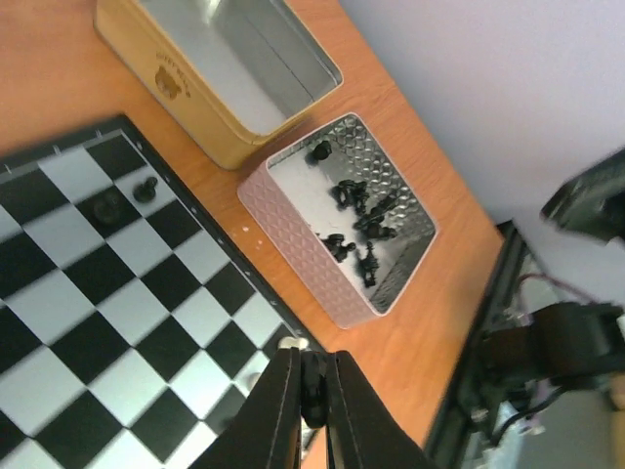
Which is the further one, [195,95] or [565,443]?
[565,443]

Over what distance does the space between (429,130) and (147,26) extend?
53.8cm

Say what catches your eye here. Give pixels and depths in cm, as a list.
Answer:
- board [59,294]: 22.1 cm
- pink tin [304,254]: 33.6 cm
- gold tin [187,88]: 31.2 cm

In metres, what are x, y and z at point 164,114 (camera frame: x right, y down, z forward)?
(-0.127, -0.106, 0.334)

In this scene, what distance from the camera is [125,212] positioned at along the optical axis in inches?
10.39

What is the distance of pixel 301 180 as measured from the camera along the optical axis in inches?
15.92

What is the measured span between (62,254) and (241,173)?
0.172 meters

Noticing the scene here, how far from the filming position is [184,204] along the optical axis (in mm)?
295

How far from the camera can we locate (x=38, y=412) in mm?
196

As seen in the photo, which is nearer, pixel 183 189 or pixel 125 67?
pixel 183 189

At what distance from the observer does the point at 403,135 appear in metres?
0.583

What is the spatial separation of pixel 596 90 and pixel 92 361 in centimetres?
70.0

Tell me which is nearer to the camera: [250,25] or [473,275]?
[250,25]

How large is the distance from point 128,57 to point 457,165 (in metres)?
0.577

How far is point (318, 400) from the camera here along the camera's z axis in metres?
0.082

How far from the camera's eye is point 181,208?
0.956 feet

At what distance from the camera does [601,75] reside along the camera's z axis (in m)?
0.542

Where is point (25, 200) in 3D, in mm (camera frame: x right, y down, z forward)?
(-172, -21, 229)
